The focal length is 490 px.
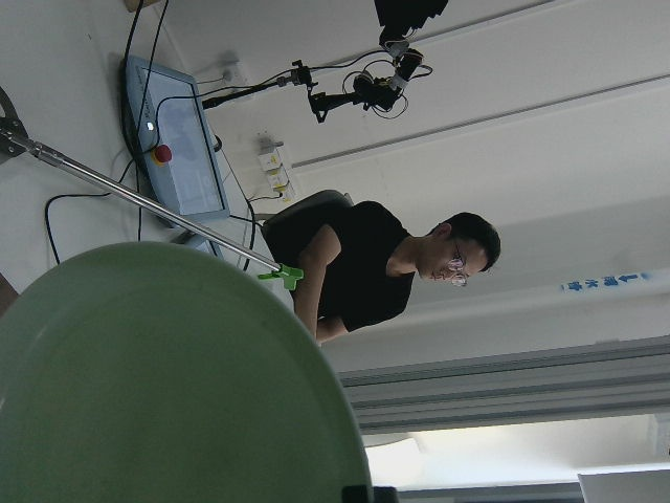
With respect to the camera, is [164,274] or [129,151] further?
[129,151]

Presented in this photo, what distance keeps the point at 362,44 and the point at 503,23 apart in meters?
0.59

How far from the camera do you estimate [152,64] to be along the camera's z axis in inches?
33.84

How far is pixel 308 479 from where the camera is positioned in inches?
7.25

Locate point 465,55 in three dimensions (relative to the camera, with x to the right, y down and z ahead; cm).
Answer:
(56.4, -85.9, 210.3)

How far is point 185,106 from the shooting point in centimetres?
95.0

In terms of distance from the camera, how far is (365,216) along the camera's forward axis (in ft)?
5.14

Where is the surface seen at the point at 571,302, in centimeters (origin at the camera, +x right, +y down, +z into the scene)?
(116.4, 24.1, 239.6)

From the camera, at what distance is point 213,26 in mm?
2162

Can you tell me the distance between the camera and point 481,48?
2.08 m

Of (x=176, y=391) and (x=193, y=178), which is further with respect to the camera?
(x=193, y=178)

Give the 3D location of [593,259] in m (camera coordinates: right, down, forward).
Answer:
(1.394, 0.031, 2.624)

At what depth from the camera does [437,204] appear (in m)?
2.58

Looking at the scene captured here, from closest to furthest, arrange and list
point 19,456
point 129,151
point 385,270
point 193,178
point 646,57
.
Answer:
point 19,456 < point 129,151 < point 193,178 < point 385,270 < point 646,57

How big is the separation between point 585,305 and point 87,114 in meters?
2.36

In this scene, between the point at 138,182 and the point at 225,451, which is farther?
the point at 138,182

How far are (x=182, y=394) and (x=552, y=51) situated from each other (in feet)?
7.50

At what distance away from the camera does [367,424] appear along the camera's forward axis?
45.2 cm

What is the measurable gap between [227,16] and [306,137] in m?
0.64

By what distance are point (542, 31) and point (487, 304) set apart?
1.28m

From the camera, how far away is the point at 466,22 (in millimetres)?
2028

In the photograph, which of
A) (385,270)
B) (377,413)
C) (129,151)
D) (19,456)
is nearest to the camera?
(19,456)
